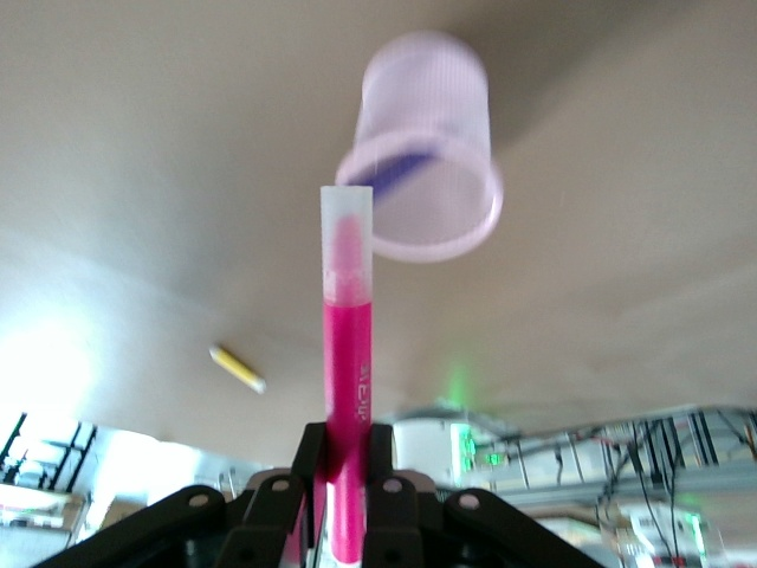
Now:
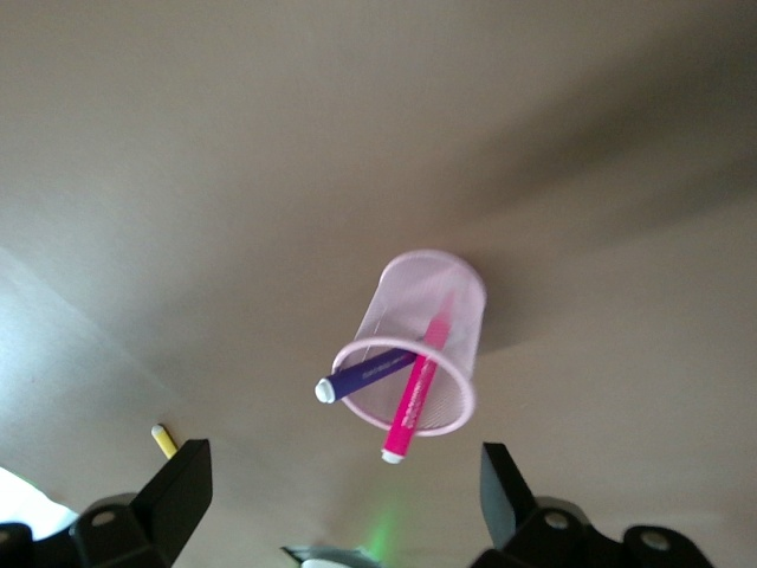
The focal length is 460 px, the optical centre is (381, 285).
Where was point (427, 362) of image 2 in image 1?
[439, 162]
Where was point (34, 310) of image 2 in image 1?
[50, 274]
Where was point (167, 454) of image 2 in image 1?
[236, 371]
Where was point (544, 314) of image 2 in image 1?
[560, 71]
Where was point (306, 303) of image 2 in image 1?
[297, 161]
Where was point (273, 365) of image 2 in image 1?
[292, 245]
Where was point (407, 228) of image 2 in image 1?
[371, 18]
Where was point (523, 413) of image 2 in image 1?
[563, 206]
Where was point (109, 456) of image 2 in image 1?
[188, 390]
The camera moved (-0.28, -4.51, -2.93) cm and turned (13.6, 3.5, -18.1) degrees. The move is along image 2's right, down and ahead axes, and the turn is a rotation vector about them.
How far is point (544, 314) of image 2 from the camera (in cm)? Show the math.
Match in image 1: (560, 71)
Lens distortion: small
Without the rotation = (560, 71) rotated by (-13.6, -3.5, 18.1) degrees = (555, 249)
Parallax in y = 249 − 314 = -65 px
Pixels from centre = 249 − 285 = -36 px
Depth = (focal length × move down − pixels from centre × move ahead) / parallax = (460 × (-4.51) − (-36) × (-2.93)) / (-65) = (-2074.6 − 105.48) / (-65) = -2180.08 / (-65) = 33.5 cm
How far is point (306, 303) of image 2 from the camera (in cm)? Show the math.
Match in image 1: (297, 161)
Lens distortion: small
Without the rotation = (297, 161) rotated by (-13.6, -3.5, 18.1) degrees = (297, 247)
Parallax in y = 247 − 303 = -56 px
Pixels from centre = 247 − 285 = -38 px
Depth = (focal length × move down − pixels from centre × move ahead) / parallax = (460 × (-4.51) − (-38) × (-2.93)) / (-56) = (-2074.6 − 111.34) / (-56) = -2185.94 / (-56) = 39.0 cm
